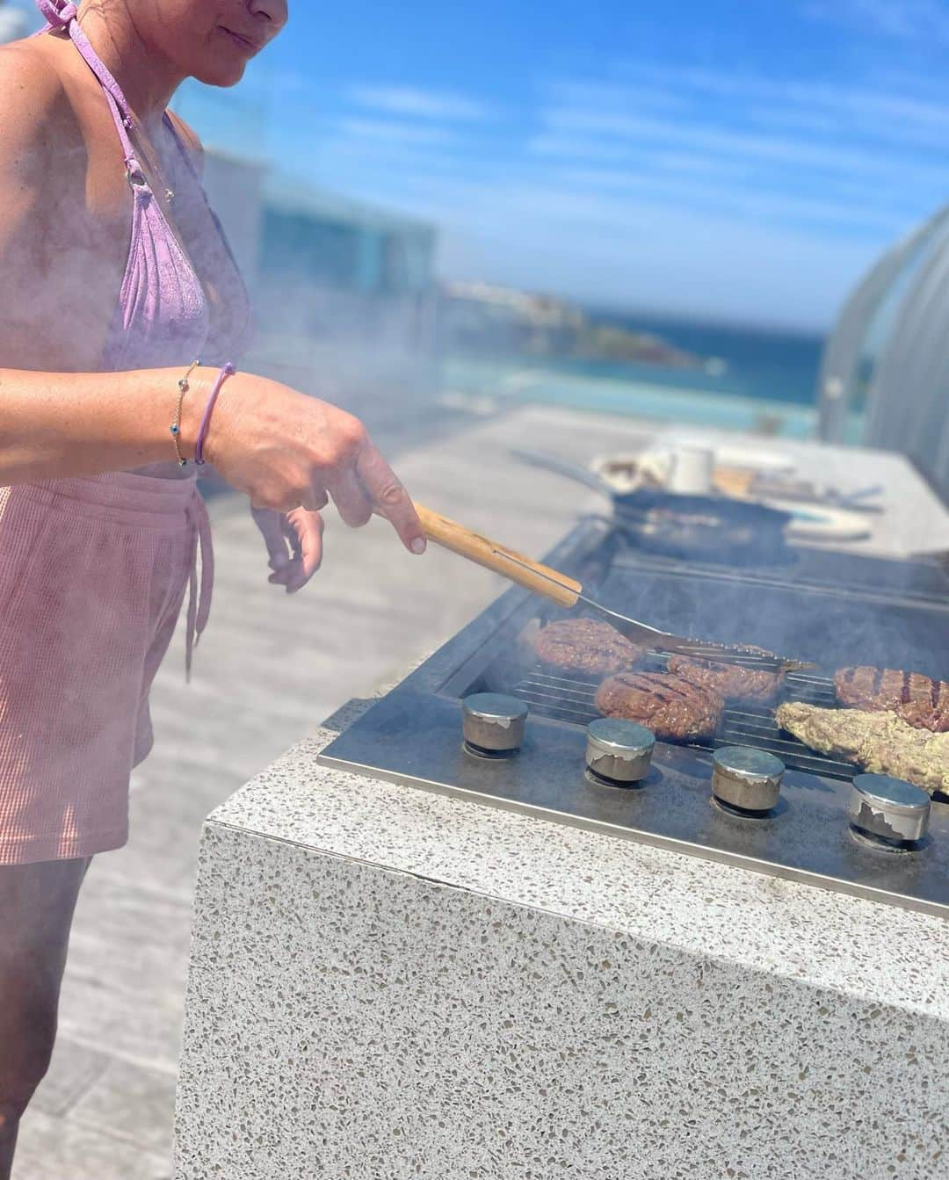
bigger (the burger patty near (661, 704) or the beaded bracelet near (178, 413)): burger patty
distance from camera to the beaded bracelet near (178, 413) (cm): 90.4
length (the purple cord bracelet near (210, 411)) (cm): 6.5
